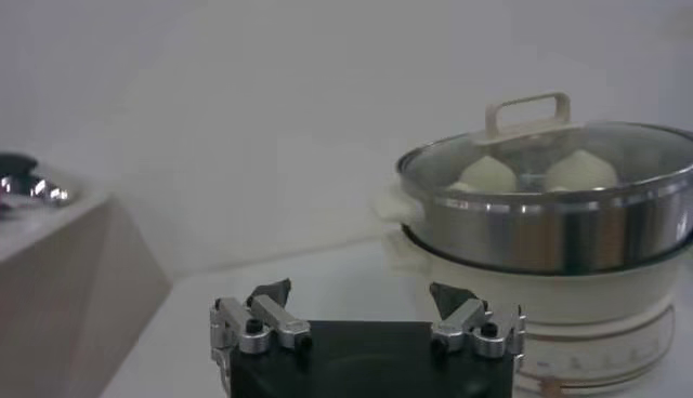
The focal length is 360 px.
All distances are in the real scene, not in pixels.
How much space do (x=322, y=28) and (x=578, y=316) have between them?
21.57 inches

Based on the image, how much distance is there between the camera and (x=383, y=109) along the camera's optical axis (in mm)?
655

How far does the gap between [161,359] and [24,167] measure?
1.312 feet

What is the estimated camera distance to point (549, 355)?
0.324 metres

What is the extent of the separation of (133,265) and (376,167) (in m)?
0.528

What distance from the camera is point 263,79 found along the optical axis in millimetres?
625

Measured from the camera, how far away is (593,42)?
0.639m

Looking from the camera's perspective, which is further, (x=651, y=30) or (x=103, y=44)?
(x=651, y=30)

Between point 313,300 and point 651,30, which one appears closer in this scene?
point 313,300

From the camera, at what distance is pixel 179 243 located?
710 millimetres

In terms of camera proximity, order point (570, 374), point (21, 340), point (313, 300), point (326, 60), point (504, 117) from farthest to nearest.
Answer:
1. point (21, 340)
2. point (504, 117)
3. point (326, 60)
4. point (313, 300)
5. point (570, 374)

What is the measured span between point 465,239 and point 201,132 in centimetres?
51.9

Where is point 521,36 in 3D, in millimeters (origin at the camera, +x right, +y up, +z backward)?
(306, 290, -624)

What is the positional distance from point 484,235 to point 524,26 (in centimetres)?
49.7

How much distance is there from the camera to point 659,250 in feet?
0.977

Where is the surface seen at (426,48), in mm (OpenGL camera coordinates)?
(136, 266, -620)

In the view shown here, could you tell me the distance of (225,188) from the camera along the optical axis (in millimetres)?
683

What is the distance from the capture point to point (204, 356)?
491 millimetres

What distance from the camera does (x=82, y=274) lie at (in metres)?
0.714

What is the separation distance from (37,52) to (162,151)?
244 millimetres

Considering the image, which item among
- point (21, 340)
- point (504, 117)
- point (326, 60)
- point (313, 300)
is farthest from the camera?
point (21, 340)

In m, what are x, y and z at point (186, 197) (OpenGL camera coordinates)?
(-0.310, 0.006, -0.682)

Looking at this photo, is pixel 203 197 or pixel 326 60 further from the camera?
pixel 203 197
